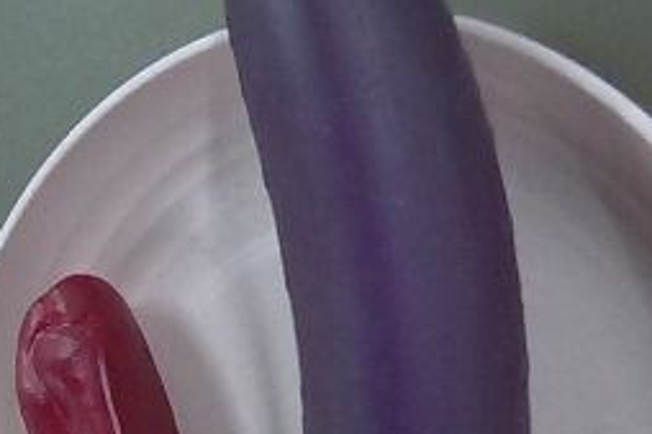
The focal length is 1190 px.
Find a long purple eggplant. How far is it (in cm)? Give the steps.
Pixel: (355, 78)
Edge pixels: (303, 402), (526, 380)
Span in pixels = sqrt((526 - 303)^2 + (402 - 380)^2) = 224 px
True span: about 3.7 cm
Depth = focal length * true span / span in pixels = 1190 * 3.7 / 224 = 19.7 cm
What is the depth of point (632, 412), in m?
0.235
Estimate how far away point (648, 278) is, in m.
0.230
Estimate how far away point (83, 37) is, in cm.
30.7
